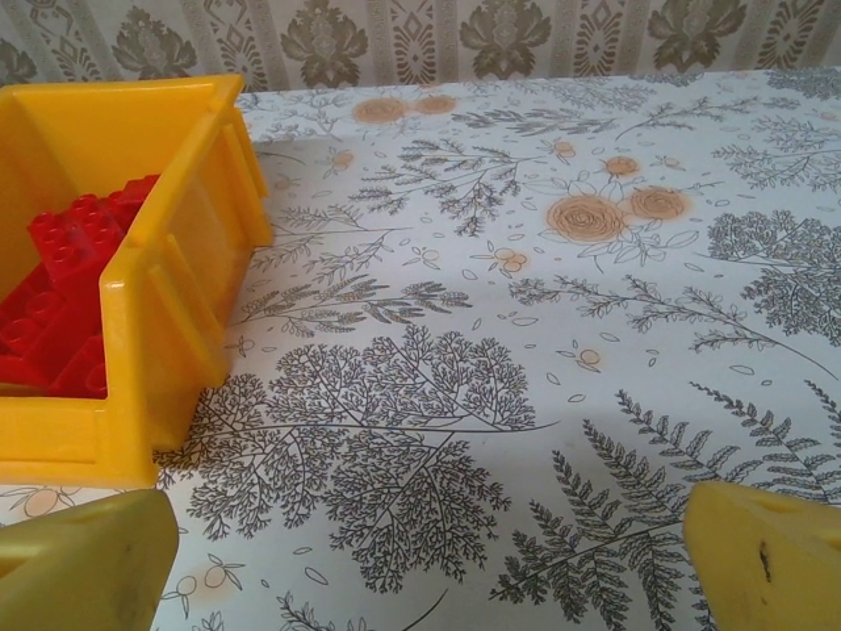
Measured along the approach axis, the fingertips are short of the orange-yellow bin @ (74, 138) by 0.20 m.
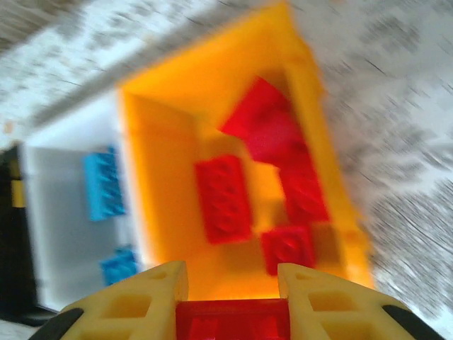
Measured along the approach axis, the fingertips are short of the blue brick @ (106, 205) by 0.15 m.
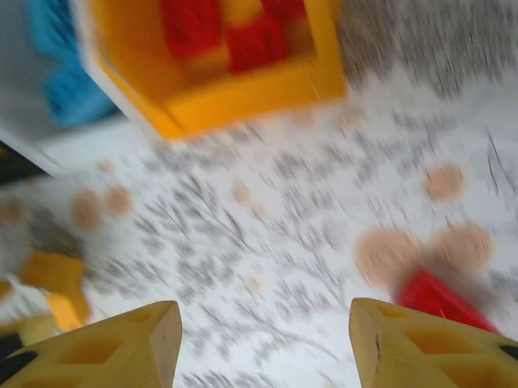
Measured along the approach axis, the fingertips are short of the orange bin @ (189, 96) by 0.12 m.
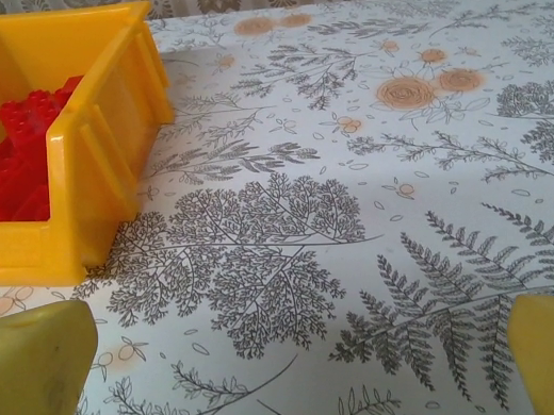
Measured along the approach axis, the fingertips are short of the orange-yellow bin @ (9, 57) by 0.22 m.
